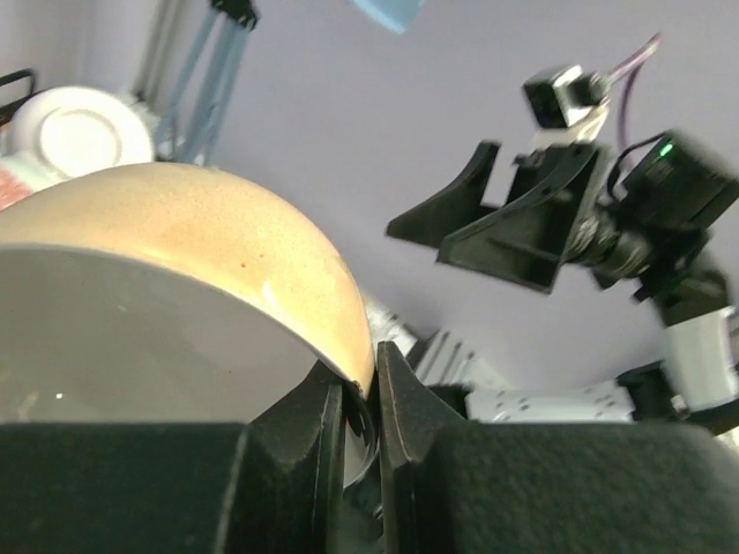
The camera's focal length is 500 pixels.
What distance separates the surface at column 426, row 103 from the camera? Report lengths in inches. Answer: The surface at column 426, row 103 sits about 29.6 inches away.
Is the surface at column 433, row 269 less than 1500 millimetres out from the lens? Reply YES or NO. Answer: YES
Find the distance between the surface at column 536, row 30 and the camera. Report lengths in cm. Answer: It's 65.7 centimetres away.
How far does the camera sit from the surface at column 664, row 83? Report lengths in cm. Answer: Roughly 62.9 centimetres from the viewpoint.
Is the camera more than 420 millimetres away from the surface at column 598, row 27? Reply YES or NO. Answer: YES
